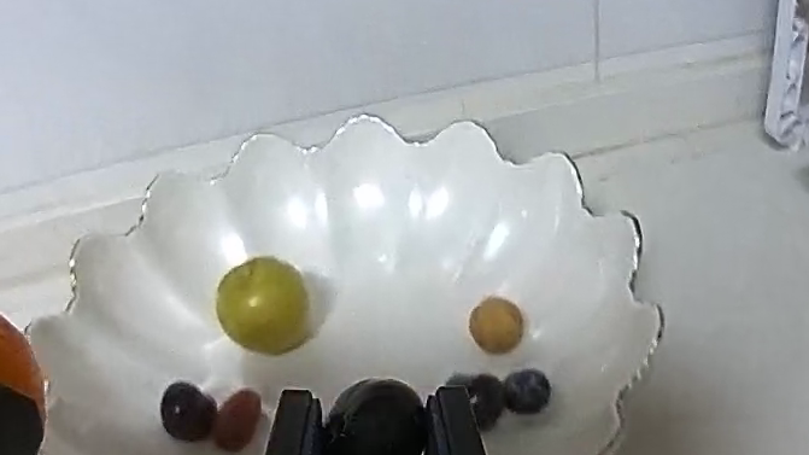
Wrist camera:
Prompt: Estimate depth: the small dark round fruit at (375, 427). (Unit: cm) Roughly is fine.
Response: 11 centimeters

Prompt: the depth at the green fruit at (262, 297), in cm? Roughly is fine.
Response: 36 centimeters

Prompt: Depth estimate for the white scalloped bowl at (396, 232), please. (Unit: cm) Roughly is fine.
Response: 42 centimeters

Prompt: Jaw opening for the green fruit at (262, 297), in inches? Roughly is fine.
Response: 2 inches

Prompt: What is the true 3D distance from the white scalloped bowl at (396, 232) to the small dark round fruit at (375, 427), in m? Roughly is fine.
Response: 0.31 meters

